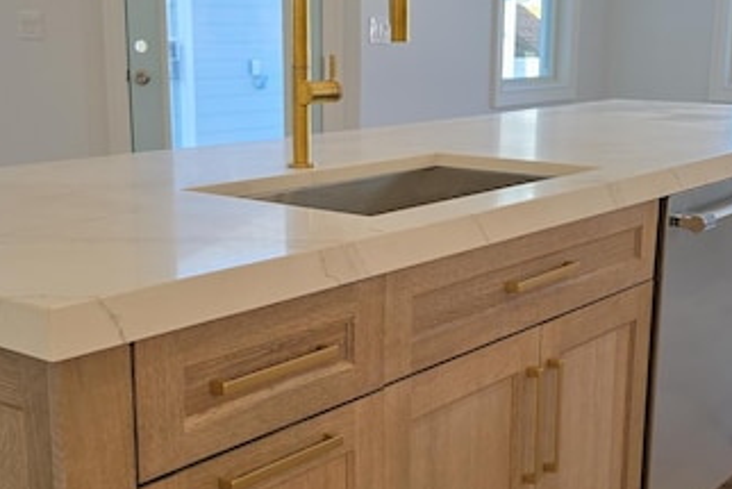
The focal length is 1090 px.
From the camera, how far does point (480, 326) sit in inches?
65.3

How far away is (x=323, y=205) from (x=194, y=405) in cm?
97

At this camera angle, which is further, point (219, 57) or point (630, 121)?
point (219, 57)

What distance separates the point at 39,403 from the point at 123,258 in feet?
0.73

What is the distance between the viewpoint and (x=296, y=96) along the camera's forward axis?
2.06 metres

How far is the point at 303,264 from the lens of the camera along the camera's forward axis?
1.28 meters

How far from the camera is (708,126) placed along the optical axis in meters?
2.87

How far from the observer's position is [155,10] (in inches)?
184

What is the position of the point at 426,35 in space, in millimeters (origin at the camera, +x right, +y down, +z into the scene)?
(294, -1015, 5375)

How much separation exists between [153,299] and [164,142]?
150 inches

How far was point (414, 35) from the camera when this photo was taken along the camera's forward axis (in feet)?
17.3

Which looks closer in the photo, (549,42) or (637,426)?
(637,426)

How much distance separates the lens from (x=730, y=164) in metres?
2.31

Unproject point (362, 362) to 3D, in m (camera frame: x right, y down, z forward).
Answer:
(0.00, 0.16, 1.43)

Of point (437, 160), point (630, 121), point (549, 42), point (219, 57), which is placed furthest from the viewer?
point (549, 42)

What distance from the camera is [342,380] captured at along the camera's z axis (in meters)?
1.40

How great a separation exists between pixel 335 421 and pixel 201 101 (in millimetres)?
3840

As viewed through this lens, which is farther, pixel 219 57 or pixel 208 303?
pixel 219 57

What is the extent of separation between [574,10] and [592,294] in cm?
504

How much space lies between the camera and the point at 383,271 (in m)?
1.40

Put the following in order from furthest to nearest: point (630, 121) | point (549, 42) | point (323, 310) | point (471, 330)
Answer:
1. point (549, 42)
2. point (630, 121)
3. point (471, 330)
4. point (323, 310)

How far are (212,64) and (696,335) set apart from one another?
330 centimetres

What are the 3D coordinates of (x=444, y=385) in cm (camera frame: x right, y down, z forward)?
(11, 21, 159)
